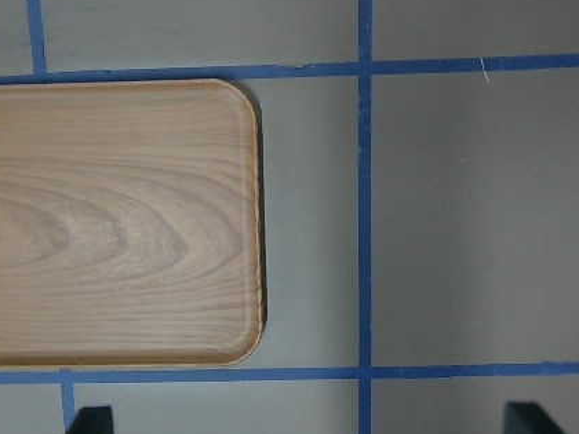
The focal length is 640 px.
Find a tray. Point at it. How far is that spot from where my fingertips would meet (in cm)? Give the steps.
Where the fingertips would meet: pixel (304, 420), depth: about 16.0 cm
Tray: pixel (72, 223), depth: about 50.1 cm
Ahead = object depth - fingertip depth = 50.1 - 16.0 = 34.1 cm
Right of the fingertips: about -15.5 cm
Down from the fingertips: about -3.2 cm
Straight-line distance = sqrt(ahead^2 + right^2 + down^2) = sqrt(34.1^2 + (-15.5)^2 + (-3.2)^2) = 37.6 cm
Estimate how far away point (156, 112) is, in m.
0.484
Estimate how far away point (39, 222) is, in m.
0.502
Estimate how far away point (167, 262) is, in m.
0.503
